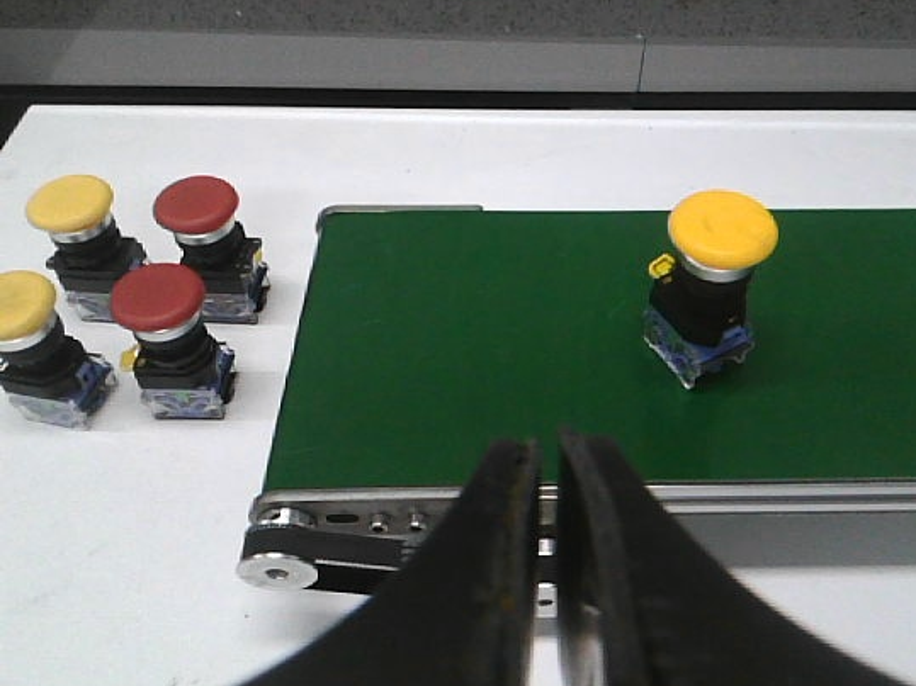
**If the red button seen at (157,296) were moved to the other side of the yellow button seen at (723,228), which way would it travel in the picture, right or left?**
right

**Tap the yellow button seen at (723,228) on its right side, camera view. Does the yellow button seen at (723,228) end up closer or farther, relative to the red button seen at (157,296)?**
closer

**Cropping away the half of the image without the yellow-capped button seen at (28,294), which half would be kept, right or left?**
left

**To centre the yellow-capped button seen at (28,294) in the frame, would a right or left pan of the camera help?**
left

